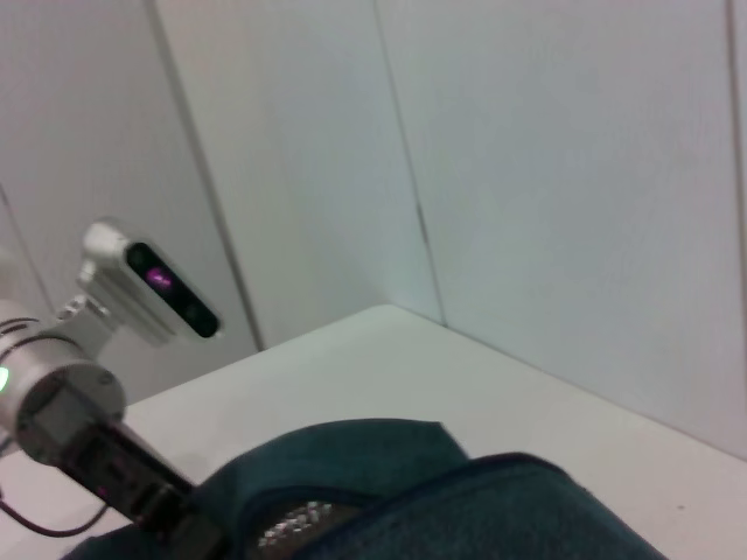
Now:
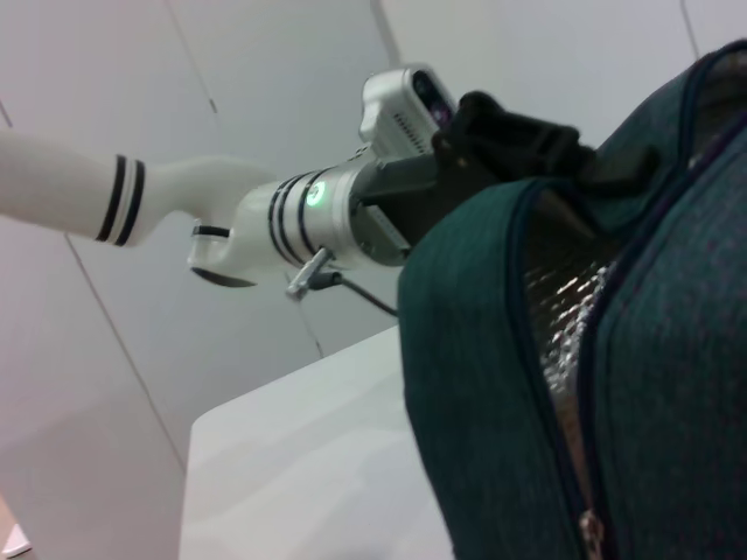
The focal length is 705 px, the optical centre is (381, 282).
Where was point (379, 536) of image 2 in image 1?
out of view
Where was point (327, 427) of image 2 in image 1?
[33, 538]
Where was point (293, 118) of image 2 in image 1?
[54, 128]
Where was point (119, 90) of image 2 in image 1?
out of view
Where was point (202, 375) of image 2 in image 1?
out of view
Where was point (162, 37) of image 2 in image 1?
out of view
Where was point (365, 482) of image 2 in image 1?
out of view
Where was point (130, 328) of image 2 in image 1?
out of view
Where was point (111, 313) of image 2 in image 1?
out of view
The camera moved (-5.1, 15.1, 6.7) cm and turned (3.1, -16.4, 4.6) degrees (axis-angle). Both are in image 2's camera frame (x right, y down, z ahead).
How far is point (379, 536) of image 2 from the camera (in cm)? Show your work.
Same point in image 1: out of view, so can't triangulate
Depth ≈ 41.6 cm
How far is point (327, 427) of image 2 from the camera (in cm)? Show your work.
Same point in image 1: (33, 538)
Lens distortion: small
Without the rotation = (33, 538) rotated by (-3.1, 16.4, -4.6) degrees = (275, 575)
Parallax in y = 575 - 427 = 148 px
Pixels from centre = 575 - 282 = 293 px
Depth = (focal length · move down - pixels from centre · move ahead) / parallax = (705 · 15.1 - 293 · 6.7) / 148 = (10645.5 - 1963.1) / 148 = 8682.4 / 148 = 58.7 cm
